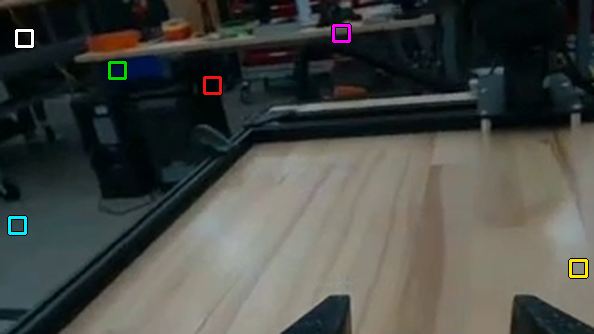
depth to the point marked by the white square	4.06 m
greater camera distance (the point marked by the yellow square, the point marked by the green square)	the point marked by the green square
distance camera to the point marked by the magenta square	2.81 m
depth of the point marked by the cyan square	3.18 m
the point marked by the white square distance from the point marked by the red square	1.51 m
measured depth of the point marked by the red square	3.30 m
